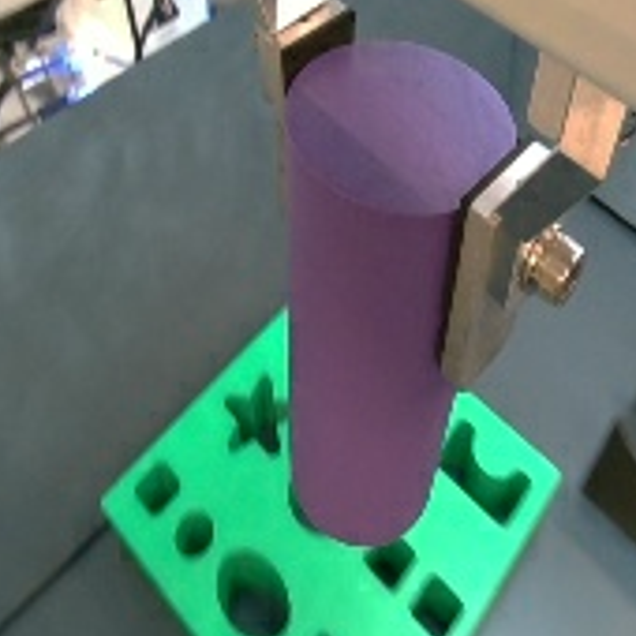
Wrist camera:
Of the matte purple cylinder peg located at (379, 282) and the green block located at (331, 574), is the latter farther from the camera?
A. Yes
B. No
A.
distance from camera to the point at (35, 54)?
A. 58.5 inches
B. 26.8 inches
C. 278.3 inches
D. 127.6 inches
B.
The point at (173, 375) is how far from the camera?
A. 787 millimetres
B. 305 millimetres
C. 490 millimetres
C.
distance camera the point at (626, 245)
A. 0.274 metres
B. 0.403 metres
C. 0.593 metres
C.
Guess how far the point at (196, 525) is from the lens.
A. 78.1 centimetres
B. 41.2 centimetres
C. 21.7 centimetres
B.
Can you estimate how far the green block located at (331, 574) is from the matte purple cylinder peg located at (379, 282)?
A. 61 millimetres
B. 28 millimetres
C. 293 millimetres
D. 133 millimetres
C.
